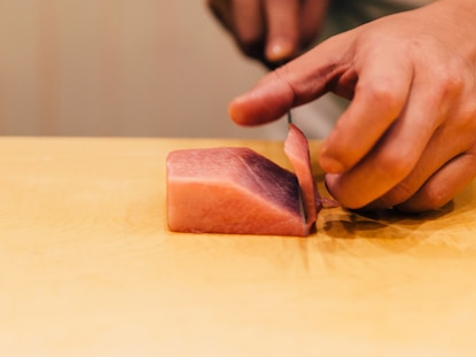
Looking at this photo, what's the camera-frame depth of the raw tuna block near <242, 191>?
28.4 inches
